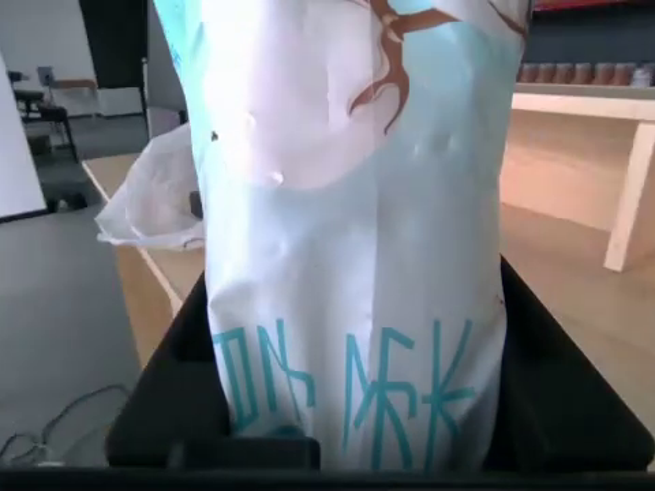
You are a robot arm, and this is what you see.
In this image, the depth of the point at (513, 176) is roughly 64.9 cm.
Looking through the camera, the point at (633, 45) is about 171.8 cm away.
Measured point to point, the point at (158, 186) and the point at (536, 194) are 57.6 cm apart.
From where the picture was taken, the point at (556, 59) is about 195.5 cm away.
